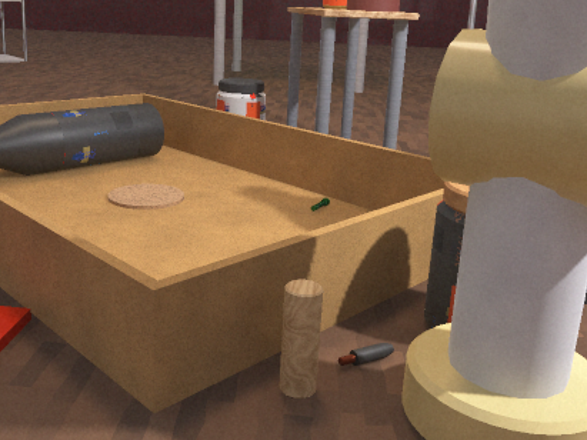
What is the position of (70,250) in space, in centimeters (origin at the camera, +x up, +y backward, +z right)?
(-1.9, -39.3, -14.0)

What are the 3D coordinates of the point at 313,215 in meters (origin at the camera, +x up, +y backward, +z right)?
(0.006, -0.693, 0.021)

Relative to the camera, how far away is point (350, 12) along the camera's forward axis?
0.754 meters

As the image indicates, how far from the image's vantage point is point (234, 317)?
38.7 cm

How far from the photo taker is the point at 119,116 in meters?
0.824

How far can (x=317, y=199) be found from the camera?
748 mm

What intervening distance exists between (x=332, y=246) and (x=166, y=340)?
0.141 m

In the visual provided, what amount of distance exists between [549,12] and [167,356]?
256 mm

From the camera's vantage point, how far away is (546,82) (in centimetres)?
28.3

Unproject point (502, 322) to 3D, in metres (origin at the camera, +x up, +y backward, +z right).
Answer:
(-0.050, -0.327, 0.103)

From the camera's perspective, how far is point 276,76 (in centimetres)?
197.1

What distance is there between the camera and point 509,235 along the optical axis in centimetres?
31.4

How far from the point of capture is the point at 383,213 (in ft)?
1.572

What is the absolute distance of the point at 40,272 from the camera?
43.1 centimetres
